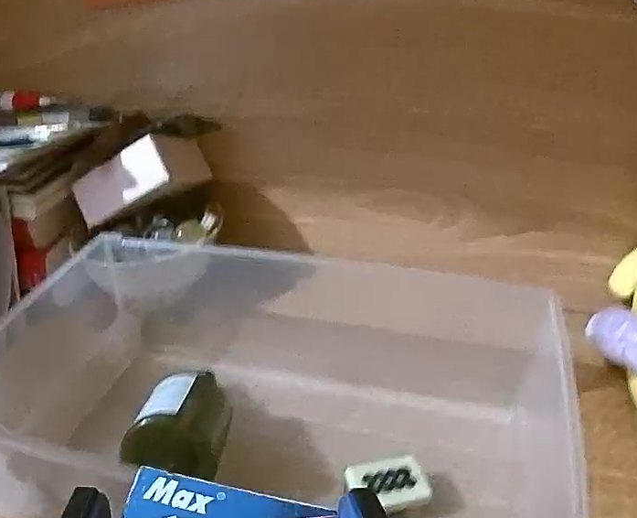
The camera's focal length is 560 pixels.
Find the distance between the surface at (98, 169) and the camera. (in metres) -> Roughly 0.357 metres.
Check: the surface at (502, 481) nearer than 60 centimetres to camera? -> Yes.
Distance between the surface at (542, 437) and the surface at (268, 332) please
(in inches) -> Roughly 6.5 inches.
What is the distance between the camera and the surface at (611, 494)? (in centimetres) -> Roughly 24.4 centimetres.
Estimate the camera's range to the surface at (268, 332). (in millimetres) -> Roughly 321 millimetres.
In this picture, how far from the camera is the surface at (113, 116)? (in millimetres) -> Roughly 417 millimetres.
